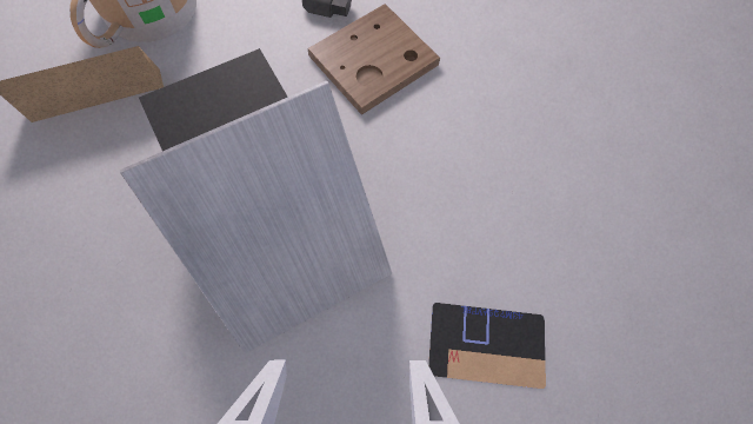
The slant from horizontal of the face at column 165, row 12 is 88 degrees.
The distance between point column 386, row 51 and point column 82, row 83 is 264 millimeters.
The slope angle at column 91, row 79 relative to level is 90 degrees.
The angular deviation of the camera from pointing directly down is 22 degrees.
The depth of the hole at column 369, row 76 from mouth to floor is 5 millimeters.
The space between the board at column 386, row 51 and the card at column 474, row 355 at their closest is 180 millimeters.
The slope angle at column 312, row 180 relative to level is 56 degrees.
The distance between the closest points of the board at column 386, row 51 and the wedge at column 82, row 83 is 136 millimeters.
